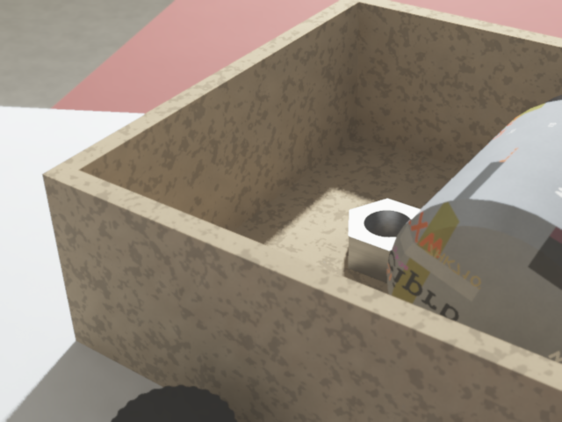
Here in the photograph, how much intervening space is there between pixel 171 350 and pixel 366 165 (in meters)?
0.170

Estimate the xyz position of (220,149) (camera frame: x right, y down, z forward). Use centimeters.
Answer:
(-2.5, -2.5, 37.9)

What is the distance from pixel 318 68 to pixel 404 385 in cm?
20.5

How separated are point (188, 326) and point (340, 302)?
0.228ft

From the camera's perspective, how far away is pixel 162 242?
289 millimetres

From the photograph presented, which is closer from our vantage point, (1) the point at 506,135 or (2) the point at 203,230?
(2) the point at 203,230

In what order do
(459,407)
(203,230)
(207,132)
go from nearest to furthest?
(459,407), (203,230), (207,132)

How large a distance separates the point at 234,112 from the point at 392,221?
0.081m

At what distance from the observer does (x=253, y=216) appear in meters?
0.415

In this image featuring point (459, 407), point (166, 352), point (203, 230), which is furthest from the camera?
point (166, 352)

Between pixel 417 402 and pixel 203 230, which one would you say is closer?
pixel 417 402

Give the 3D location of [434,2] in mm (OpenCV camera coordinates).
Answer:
(107, -146, 640)

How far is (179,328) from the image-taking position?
306 millimetres

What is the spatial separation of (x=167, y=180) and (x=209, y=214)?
0.036 metres

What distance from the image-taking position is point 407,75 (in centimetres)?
43.8

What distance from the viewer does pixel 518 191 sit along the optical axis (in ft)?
0.903

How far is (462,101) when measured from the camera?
0.427 metres

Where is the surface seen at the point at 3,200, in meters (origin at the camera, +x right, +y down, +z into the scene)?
(-0.132, -0.005, 0.437)

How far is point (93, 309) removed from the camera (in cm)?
33.3

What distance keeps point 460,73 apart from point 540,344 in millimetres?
175

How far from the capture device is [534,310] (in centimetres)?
27.5

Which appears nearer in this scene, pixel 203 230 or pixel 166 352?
pixel 203 230

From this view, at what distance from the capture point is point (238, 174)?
39.5cm
